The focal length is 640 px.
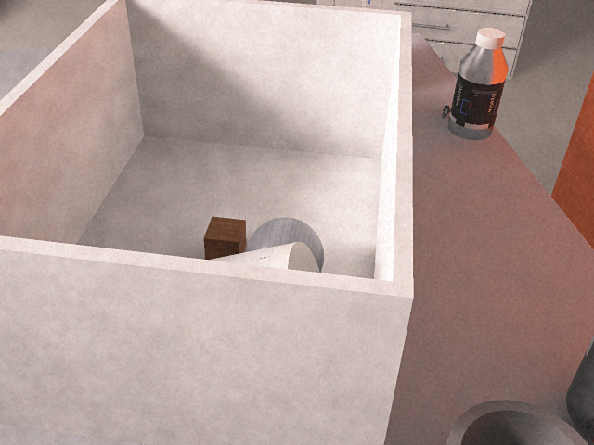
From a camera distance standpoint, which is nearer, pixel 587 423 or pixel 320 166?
pixel 587 423

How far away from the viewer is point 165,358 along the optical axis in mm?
382

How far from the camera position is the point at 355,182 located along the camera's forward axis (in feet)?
2.279

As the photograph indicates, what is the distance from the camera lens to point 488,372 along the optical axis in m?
0.502

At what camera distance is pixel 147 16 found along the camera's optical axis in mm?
664

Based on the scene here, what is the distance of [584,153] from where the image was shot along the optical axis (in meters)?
1.195

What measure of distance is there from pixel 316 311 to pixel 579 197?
1.030 m

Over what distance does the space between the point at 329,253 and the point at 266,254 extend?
15.3 centimetres

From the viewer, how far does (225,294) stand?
0.341 m

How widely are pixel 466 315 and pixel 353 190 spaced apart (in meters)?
0.195

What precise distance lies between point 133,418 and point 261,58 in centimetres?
39.8

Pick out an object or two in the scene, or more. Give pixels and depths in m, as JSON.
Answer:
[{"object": "bottle", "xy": [479, 87], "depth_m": 0.735}, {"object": "cube", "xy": [225, 237], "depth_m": 0.567}]

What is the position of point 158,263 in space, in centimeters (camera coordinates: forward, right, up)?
(33.8, -7.3, -2.2)

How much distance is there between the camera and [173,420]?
0.421 meters

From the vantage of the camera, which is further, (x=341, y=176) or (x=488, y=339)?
(x=341, y=176)

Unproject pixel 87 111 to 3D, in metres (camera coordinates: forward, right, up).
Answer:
(0.596, -0.194, 0.103)

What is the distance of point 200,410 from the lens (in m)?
0.410
